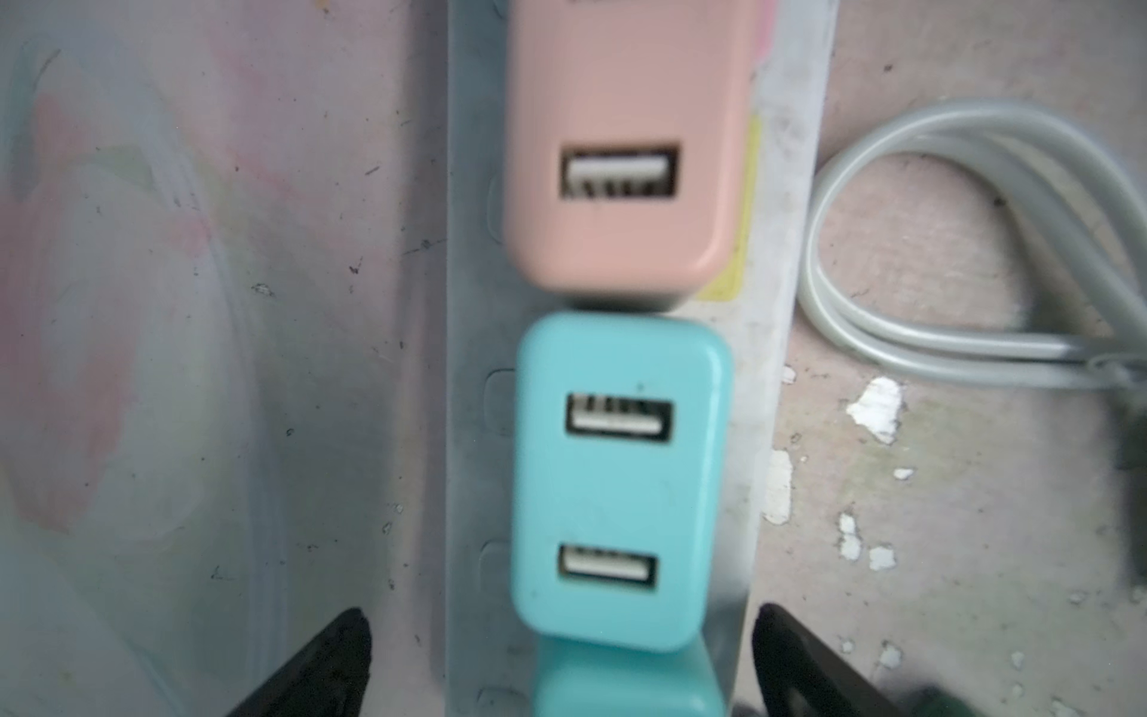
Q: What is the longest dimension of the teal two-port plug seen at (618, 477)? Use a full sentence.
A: Measured end to end, the teal two-port plug seen at (618, 477) is approximately 4.0 cm.
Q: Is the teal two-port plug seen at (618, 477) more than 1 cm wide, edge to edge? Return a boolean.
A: true
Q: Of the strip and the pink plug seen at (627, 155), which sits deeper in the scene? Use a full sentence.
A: Between the strip and the pink plug seen at (627, 155), the more distant from the lens is the strip.
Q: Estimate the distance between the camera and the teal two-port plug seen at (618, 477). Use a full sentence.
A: From the lens, the teal two-port plug seen at (618, 477) is about 4.8 cm away.
